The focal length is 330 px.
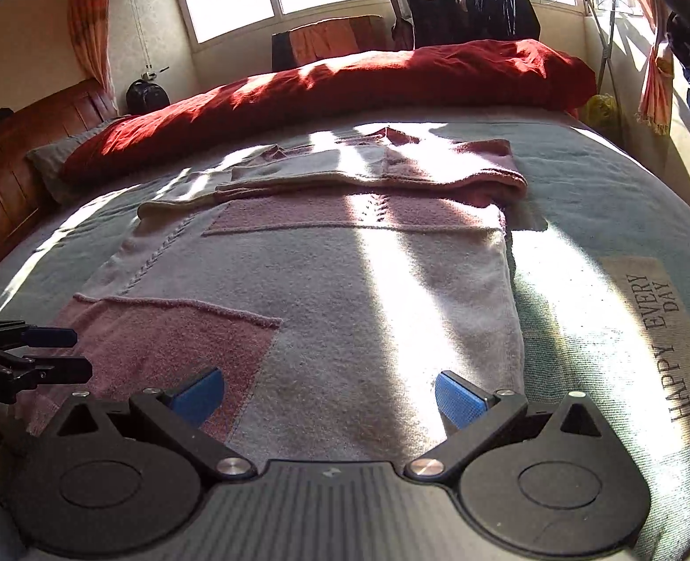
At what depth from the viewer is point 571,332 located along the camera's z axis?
0.16 m

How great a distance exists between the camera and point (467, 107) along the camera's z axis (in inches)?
24.84

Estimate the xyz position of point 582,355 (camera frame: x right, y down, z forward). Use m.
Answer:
(0.135, 0.040, 0.146)

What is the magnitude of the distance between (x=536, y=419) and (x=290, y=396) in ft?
0.41

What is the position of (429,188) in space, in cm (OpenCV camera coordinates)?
(8.0, -8.7, 29.4)

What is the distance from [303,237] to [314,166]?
14.5 cm

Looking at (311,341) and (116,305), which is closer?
(311,341)

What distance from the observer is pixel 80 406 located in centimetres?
6.3

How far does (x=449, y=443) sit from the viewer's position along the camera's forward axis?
0.202 ft

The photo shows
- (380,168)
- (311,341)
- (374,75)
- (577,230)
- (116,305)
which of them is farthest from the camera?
(374,75)

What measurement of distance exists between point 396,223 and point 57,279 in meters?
0.51

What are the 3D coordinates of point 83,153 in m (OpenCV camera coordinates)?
(-1.026, -0.523, 0.922)

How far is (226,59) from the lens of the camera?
208.6cm

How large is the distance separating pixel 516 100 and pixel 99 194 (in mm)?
1204

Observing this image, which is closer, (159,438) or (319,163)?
(159,438)

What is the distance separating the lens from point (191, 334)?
0.20 meters

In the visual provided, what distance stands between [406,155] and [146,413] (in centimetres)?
35.4

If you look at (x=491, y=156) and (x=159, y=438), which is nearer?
(x=159, y=438)

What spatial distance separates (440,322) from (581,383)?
0.298 ft

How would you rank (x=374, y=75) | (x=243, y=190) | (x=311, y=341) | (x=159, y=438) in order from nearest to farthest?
1. (x=159, y=438)
2. (x=311, y=341)
3. (x=243, y=190)
4. (x=374, y=75)

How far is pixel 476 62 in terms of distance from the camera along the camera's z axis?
0.61 metres

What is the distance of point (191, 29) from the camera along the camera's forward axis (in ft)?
6.31

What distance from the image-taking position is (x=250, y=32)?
193.7 centimetres
